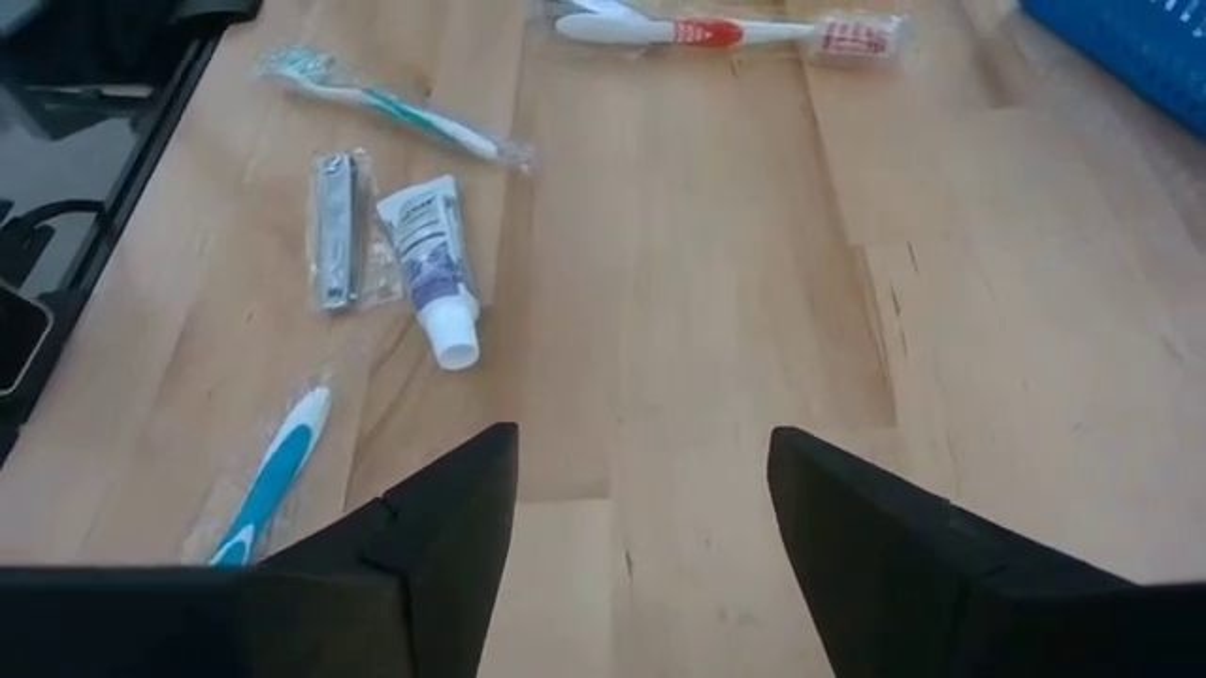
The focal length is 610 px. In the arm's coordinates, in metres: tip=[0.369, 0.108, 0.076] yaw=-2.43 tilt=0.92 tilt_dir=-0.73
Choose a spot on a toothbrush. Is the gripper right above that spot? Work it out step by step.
Toothbrush: pixel (298, 434)
Spot straight below the gripper: (683, 558)
Error right in the image ~ -0.131 m
Error up in the image ~ 0.044 m
Image right, in the arm's axes = (cos(yaw), sin(yaw)) = (cos(-2.43), sin(-2.43)) = (-0.757, -0.653)
Image up, in the arm's axes = (-sin(yaw), cos(yaw)) = (0.653, -0.757)
Move = error right * image right + error up * image up = -0.131 * (-0.757, -0.653) + 0.044 * (0.653, -0.757) = (0.128, 0.052) m
Target = tip + move = (0.369, 0.108) + (0.128, 0.052) = (0.497, 0.160) m
Distance to move = sqrt(0.128**2 + 0.052**2) = 0.138 m
Lined up (within 0.02 m)? 0.138 >= 0.02, so no
